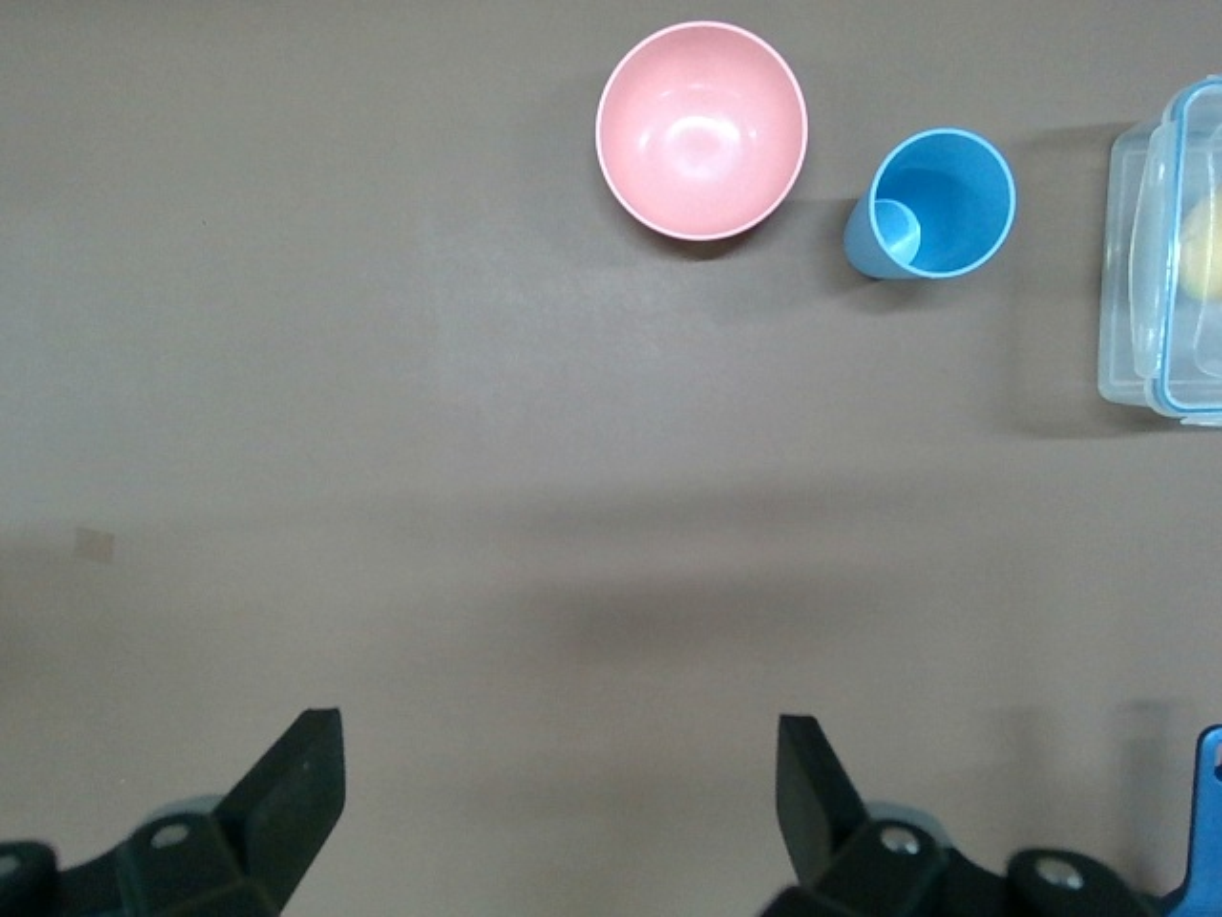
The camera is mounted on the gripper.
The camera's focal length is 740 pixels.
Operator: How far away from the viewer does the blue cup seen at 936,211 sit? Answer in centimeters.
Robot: 49.9 cm.
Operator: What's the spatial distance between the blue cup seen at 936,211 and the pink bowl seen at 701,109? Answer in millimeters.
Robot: 175 mm.
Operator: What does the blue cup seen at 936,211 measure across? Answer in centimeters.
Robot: 8.8 cm.
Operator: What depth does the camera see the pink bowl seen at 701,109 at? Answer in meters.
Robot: 0.510 m.
